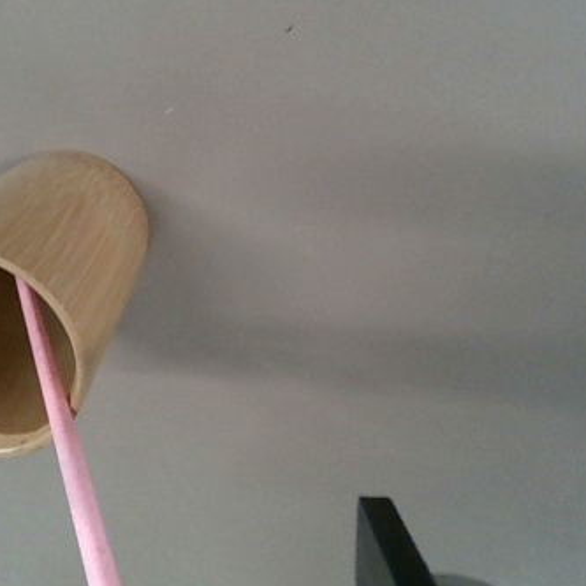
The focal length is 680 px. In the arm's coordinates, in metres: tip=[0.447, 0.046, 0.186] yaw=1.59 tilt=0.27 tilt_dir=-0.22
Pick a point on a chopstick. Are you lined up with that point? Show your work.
Chopstick: at (83, 523)
Where the gripper would land: (221, 247)
Error right in the picture ≈ -0.032 m
Error up in the picture ≈ -0.026 m
Picture right, in the arm's axes = (cos(yaw), sin(yaw)) = (cos(1.59), sin(1.59)) = (-0.019, 1.000)
Picture up, in the arm's axes = (-sin(yaw), cos(yaw)) = (-1.000, -0.019)
Move = error right · picture right + error up · picture up = -0.032 · (-0.019, 1.000) + (-0.026) · (-1.000, -0.019) = (0.027, -0.032) m
Target = tip + move = (0.447, 0.046) + (0.027, -0.032) = (0.474, 0.014) m
Distance to move = √(0.027² + (-0.032)²) = 0.042 m
Lined up (within 0.02 m)? 0.042 ≥ 0.02, so no
